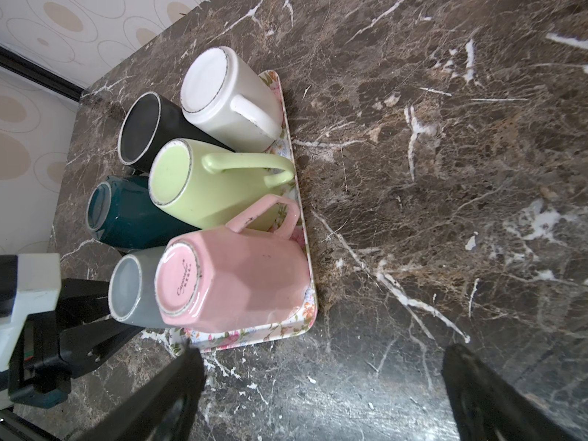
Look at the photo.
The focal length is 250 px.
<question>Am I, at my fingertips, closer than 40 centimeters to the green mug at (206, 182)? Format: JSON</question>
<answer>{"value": true}</answer>
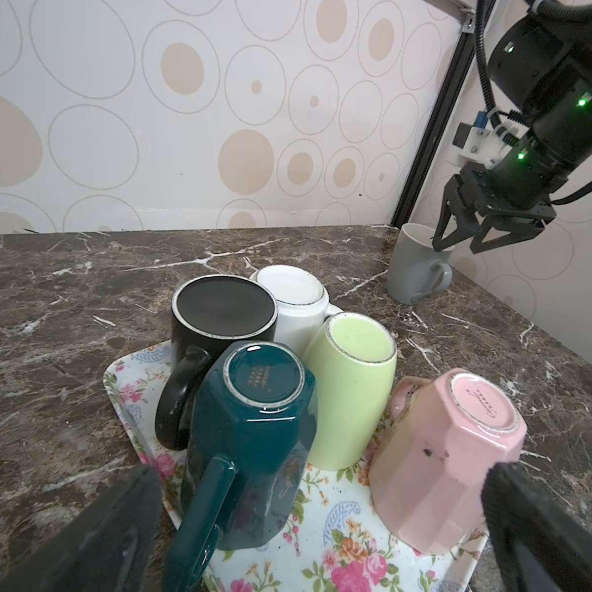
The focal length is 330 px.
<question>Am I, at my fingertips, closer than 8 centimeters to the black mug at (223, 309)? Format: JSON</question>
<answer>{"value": false}</answer>
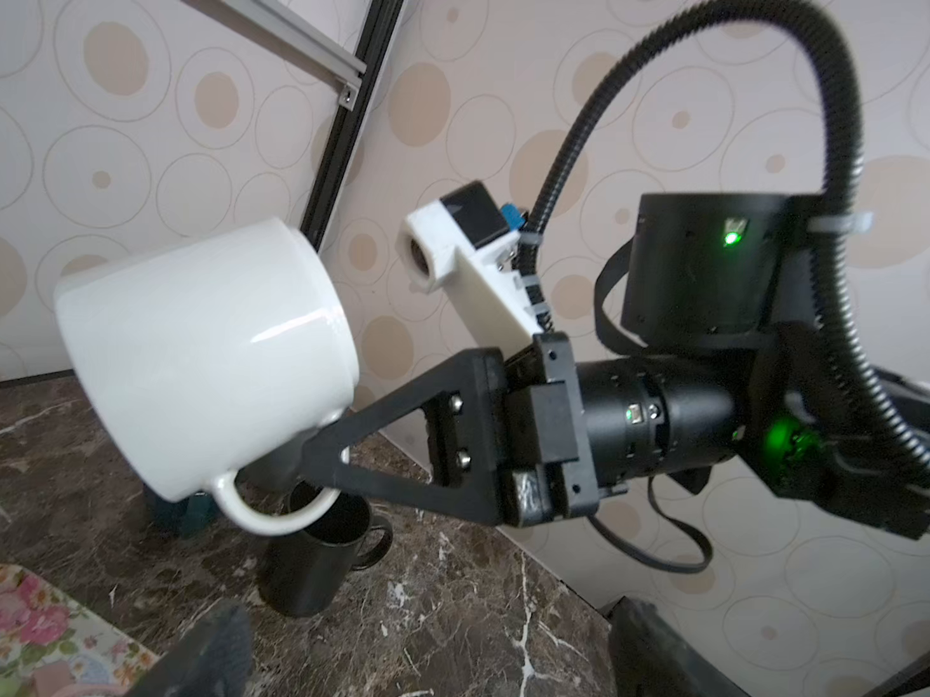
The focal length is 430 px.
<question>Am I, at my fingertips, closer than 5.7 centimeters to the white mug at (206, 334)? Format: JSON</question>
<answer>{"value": false}</answer>
